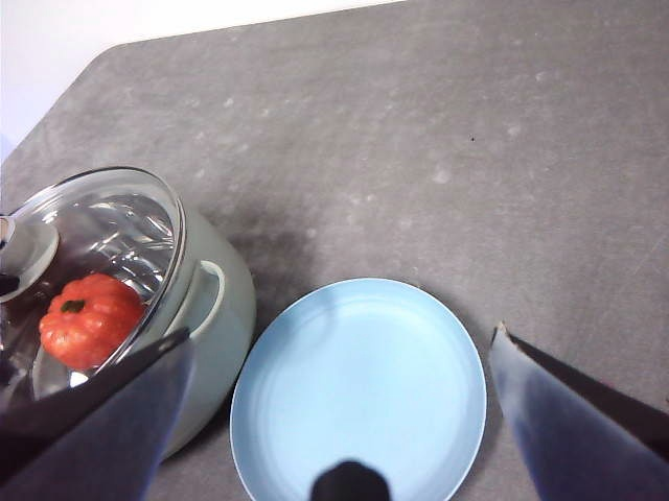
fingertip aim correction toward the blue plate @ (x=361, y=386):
Right by 0.015 meters, down by 0.170 meters.
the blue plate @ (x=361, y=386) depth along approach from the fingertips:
0.200 meters.
